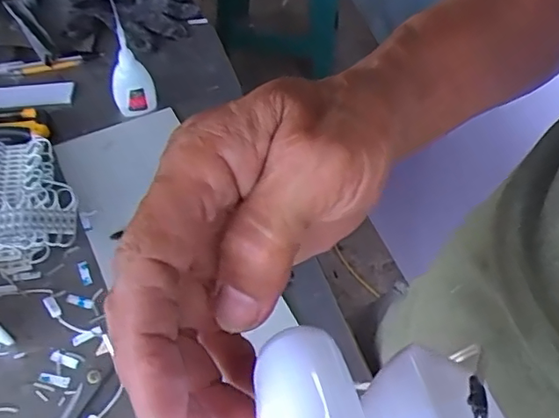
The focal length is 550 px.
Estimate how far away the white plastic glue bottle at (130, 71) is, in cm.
60.7
